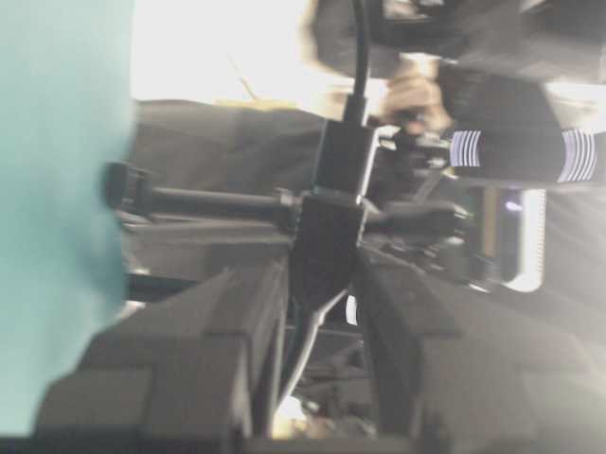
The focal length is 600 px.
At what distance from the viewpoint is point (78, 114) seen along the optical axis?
38.7 cm

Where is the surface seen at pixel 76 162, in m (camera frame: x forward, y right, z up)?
(0.392, -0.141, 0.040)

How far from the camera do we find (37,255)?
353mm

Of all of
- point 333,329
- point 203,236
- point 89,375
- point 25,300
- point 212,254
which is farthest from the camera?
point 212,254

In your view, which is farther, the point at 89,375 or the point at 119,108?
the point at 119,108

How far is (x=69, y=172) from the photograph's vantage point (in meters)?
0.384

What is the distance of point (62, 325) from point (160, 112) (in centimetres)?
64.9

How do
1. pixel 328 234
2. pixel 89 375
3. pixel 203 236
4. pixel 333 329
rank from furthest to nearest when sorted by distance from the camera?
pixel 203 236, pixel 333 329, pixel 328 234, pixel 89 375

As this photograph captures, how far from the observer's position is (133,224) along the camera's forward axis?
0.509 m

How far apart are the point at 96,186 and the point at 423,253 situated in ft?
0.842

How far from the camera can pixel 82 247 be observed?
0.411m

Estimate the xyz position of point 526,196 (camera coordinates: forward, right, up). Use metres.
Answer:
(0.430, 0.168, 0.019)

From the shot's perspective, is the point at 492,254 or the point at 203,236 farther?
the point at 203,236

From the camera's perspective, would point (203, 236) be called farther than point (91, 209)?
Yes

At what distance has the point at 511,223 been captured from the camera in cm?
43.1

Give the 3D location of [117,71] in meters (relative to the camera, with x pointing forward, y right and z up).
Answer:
(0.441, -0.128, 0.111)

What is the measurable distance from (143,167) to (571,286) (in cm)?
72.5

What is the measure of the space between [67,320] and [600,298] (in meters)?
0.897

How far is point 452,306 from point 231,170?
84.2 cm

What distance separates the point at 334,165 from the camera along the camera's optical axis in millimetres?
159

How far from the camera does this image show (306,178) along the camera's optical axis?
3.004 ft

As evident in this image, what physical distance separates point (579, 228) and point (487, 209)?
68.1 centimetres

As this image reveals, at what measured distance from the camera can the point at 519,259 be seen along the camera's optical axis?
42.1 cm
